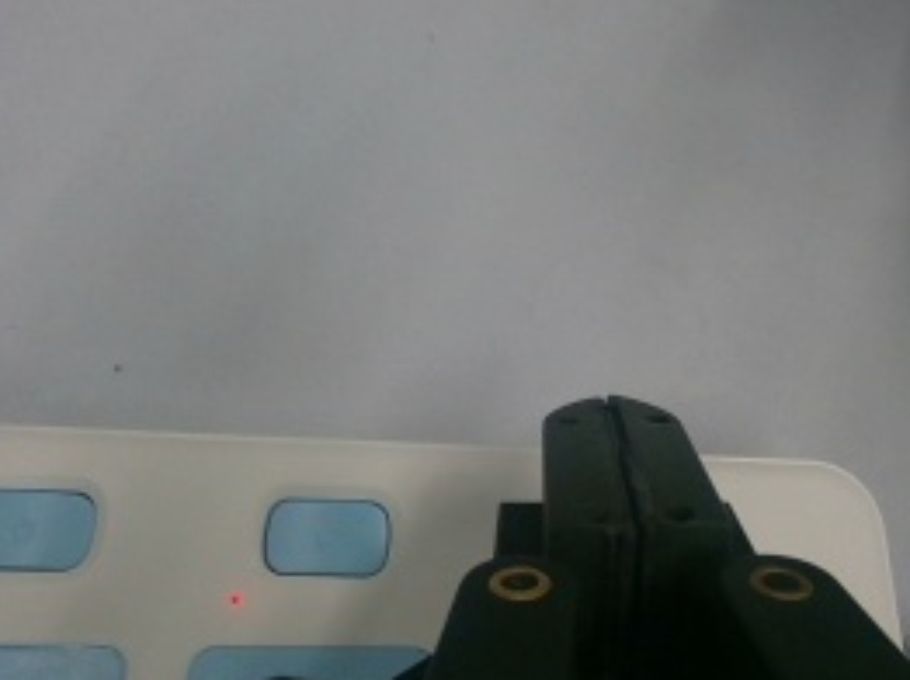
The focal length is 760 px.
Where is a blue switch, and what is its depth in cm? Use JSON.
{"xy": [26, 529], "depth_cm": 10.7}
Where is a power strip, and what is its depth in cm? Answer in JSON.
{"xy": [175, 595], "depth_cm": 10.7}
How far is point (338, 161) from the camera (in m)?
0.168
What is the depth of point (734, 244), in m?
0.177
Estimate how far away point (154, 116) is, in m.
0.164
